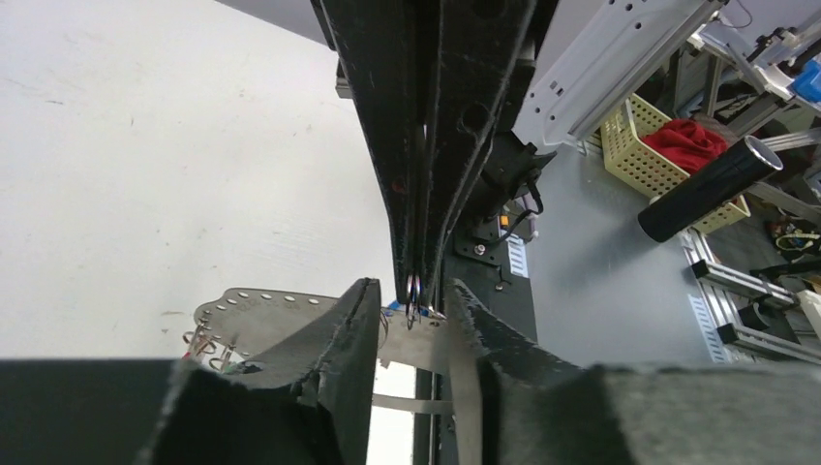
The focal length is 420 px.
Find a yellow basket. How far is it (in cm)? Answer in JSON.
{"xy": [637, 164], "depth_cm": 79.0}
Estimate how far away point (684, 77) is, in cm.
233.7
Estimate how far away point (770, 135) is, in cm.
267.5
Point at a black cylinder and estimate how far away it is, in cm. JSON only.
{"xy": [747, 162], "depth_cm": 61.9}
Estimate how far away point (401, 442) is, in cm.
37.6
